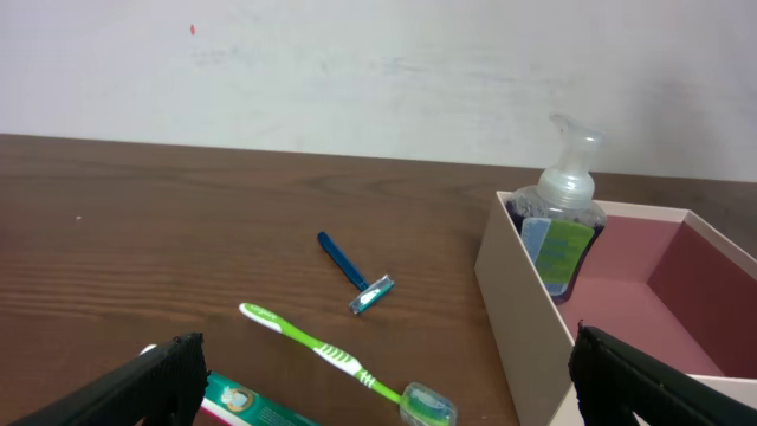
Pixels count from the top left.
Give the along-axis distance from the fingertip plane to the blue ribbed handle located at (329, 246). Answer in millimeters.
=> 265
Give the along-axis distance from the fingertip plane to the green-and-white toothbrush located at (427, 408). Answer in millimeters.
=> 91
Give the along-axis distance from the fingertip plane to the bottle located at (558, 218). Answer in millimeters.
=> 202
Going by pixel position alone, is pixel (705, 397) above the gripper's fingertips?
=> no
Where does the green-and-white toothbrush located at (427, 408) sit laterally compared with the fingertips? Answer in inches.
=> 1.1 to the right
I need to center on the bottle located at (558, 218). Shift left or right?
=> right
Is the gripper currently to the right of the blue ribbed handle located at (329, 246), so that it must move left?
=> yes
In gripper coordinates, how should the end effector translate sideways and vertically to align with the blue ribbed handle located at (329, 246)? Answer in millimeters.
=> 53 to the left, then 129 down
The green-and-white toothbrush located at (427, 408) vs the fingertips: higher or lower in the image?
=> lower
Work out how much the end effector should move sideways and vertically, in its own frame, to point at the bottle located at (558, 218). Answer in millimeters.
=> 141 to the right, then 65 down
